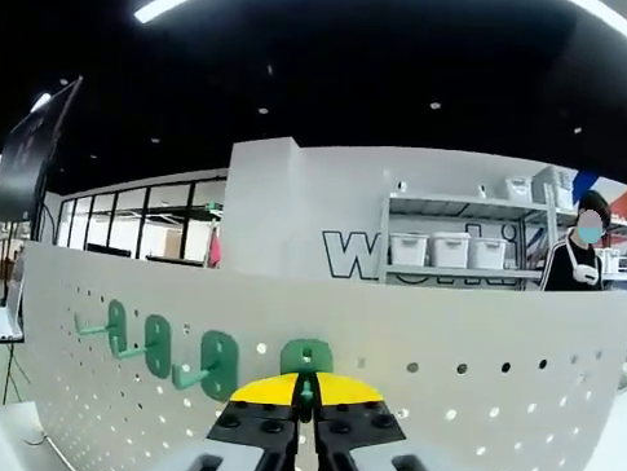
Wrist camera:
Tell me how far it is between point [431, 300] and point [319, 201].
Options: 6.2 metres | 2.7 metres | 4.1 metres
2.7 metres
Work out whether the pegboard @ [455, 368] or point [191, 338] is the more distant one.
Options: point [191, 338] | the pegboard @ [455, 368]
point [191, 338]
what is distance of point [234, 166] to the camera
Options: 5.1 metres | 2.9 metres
2.9 metres
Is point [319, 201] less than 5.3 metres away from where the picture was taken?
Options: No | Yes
Yes
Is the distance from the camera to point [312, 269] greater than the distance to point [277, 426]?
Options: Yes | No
Yes
